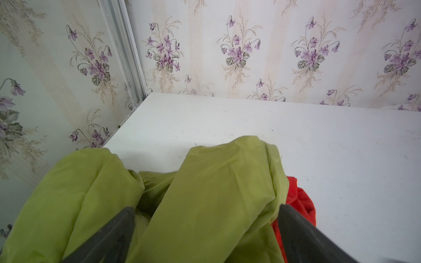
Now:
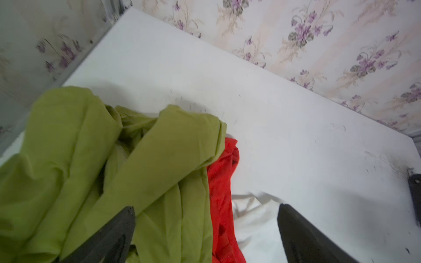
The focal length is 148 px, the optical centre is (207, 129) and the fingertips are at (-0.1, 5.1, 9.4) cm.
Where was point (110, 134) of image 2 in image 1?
[127, 193]
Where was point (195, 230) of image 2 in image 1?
out of view
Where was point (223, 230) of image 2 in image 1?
out of view
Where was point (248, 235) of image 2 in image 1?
out of view
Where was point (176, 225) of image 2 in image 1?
out of view
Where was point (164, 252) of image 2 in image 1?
out of view
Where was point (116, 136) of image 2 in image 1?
[135, 198]
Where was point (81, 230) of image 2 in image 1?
out of view
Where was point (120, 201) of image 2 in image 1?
out of view
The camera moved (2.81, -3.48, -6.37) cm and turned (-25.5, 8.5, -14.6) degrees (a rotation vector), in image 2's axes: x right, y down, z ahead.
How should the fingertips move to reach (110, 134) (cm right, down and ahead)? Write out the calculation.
Same point in image 1: (127, 193)
Lens distortion: small
Corrected for the turn = (127, 193) rotated by (25.5, -8.5, 14.6) degrees = (96, 101)
Parallax in y = 101 − 134 = -33 px
Pixels from centre = 101 − 129 = -28 px
Depth = (focal length × move down − pixels from centre × move ahead) / parallax = (148 × (-3.48) − (-28) × (-6.37)) / (-33) = (-515.04 − 178.36) / (-33) = -693.4 / (-33) = 21.0 cm
Right of the camera ≈ -13.9 cm
Down from the camera ≈ 0.6 cm
From the fingertips = (right, down, depth) − fingertips = (-13.9, 0.6, 21.0) − (-0.1, 5.1, 9.4) = (-13.8, -4.5, 11.6) cm
Would the fingertips close on that exact spot? no
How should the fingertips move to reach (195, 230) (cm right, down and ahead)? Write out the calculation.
Same point in image 1: out of view, so can't triangulate
Estimated depth ≈ 14.3 cm
Right of the camera ≈ -1.2 cm
Down from the camera ≈ 9.1 cm
From the fingertips = (right, down, depth) − fingertips = (-1.2, 9.1, 14.3) − (-0.1, 5.1, 9.4) = (-1.1, 4.0, 4.9) cm
Would the fingertips close on that exact spot? no
